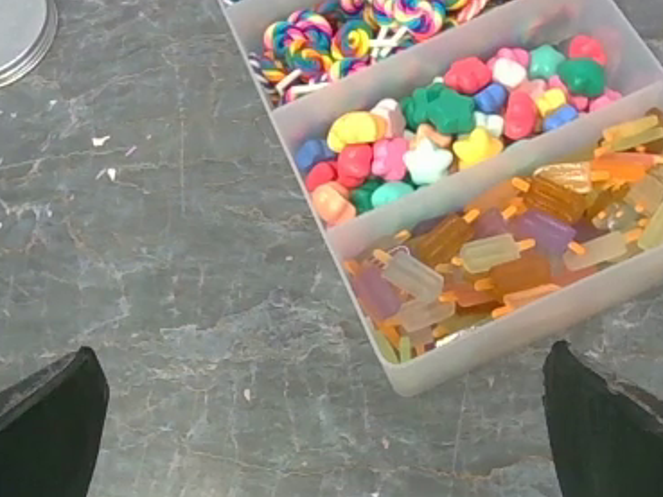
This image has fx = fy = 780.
spatial distance the surface at (511, 444) to the surface at (484, 386): 3 cm
camera-to-surface at (123, 99) distance: 47 cm
the surface at (167, 128) z distance from camera: 46 cm
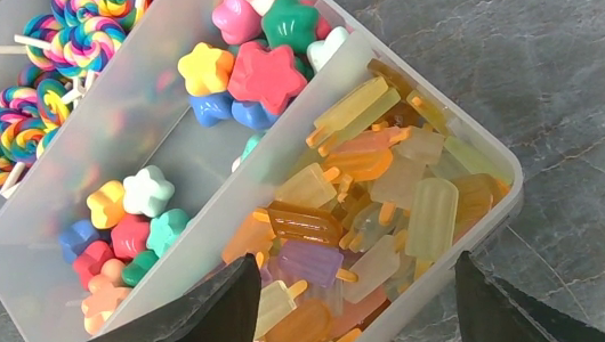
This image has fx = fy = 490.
spatial distance the divided box at (109, 106) to the stars at (266, 72): 7 cm
camera-to-surface at (554, 200) distance: 17 cm
the stars at (266, 72) z distance from camera: 19 cm
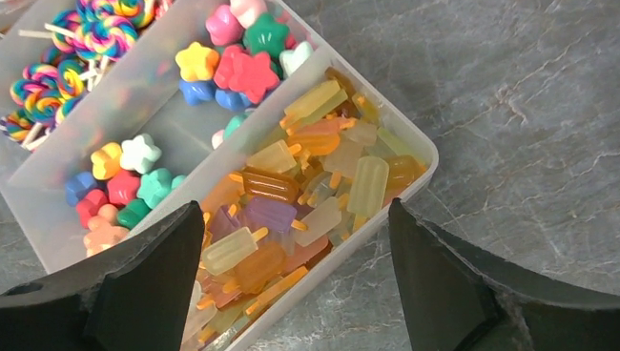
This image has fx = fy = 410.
spatial distance the surface at (512, 24) to the surface at (205, 199): 18 cm
camera-to-tray wall at (311, 277) distance: 19 cm
the surface at (418, 39) z distance from camera: 23 cm
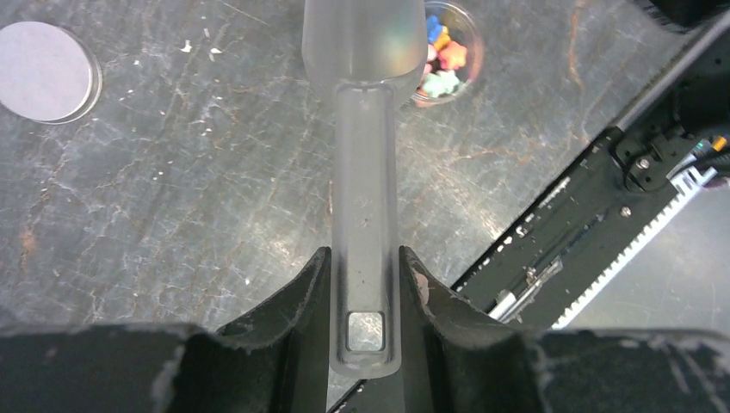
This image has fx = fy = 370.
spatial distance the scoop at (365, 215) to the surface at (647, 78): 43 cm
camera-to-surface at (647, 78) distance: 40 cm
the scoop at (365, 215) z distance from camera: 14 cm
